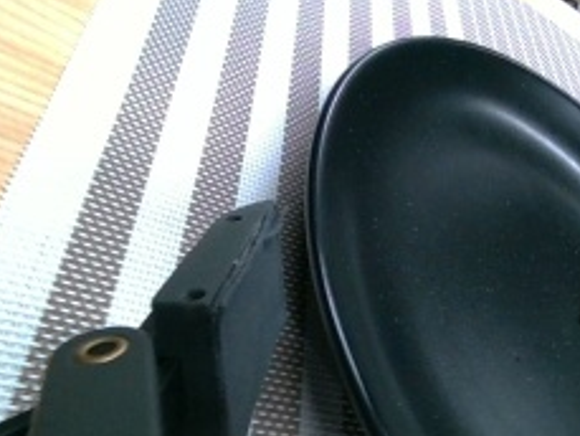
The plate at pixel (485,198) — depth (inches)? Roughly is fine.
8 in
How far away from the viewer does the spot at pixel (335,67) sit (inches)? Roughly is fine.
8 in
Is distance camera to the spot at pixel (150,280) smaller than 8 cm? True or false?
false
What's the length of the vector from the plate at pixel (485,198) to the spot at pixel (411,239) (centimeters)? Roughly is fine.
5 cm
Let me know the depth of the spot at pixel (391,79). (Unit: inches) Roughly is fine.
7 in
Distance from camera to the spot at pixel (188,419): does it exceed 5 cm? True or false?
true
